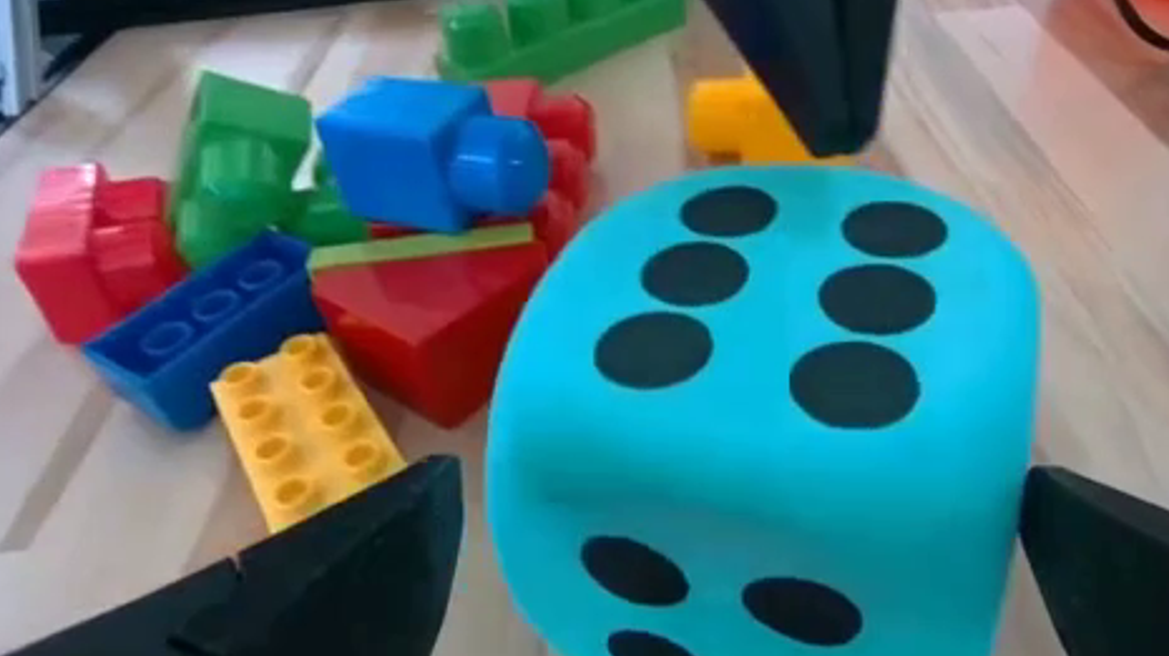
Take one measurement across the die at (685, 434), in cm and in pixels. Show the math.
Physical span ~ 7.4 cm
Opposite edges: (493, 397), (1018, 500)
Span in the image = sqrt((1018 - 493)**2 + (500 - 397)**2) = 535 px
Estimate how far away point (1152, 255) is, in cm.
25.2
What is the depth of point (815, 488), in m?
0.100
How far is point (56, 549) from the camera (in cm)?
20.3
